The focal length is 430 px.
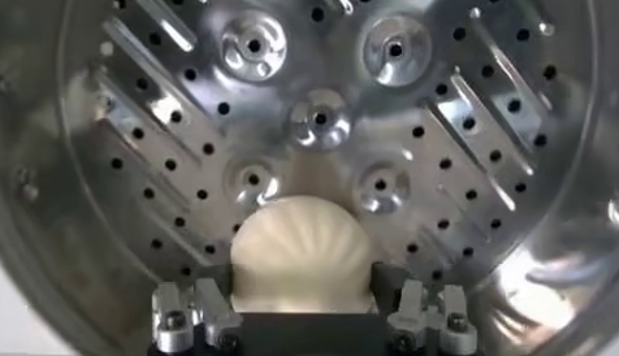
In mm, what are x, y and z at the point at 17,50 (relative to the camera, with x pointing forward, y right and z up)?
(181, -132, 58)

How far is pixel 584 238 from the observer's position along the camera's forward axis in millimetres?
214

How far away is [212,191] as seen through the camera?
9.39 inches

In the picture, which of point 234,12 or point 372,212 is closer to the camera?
point 234,12

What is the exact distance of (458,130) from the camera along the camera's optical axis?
0.229m

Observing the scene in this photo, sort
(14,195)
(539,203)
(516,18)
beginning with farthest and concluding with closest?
1. (539,203)
2. (516,18)
3. (14,195)

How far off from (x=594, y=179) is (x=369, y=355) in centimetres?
15.2

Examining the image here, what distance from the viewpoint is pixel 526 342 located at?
0.669 ft

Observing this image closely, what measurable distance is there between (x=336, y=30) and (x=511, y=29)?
0.280 ft

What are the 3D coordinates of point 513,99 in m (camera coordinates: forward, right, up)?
(0.225, 0.104, 0.040)

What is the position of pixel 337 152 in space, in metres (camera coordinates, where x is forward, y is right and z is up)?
(0.232, 0.015, 0.014)

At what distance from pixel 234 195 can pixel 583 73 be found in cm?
19.0

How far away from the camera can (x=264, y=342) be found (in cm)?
14.9

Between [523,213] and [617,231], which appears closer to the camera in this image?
[617,231]

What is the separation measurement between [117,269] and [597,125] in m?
0.261

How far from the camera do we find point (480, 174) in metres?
0.237

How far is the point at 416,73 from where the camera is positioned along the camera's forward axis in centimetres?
21.9

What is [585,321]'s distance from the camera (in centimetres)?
19.1

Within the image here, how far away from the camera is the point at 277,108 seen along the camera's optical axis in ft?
0.732

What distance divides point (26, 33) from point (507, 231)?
26.4 cm

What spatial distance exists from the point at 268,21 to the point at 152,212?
0.410ft

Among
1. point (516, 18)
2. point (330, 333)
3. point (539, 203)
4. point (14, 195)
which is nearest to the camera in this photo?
point (330, 333)

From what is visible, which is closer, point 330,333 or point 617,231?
point 330,333
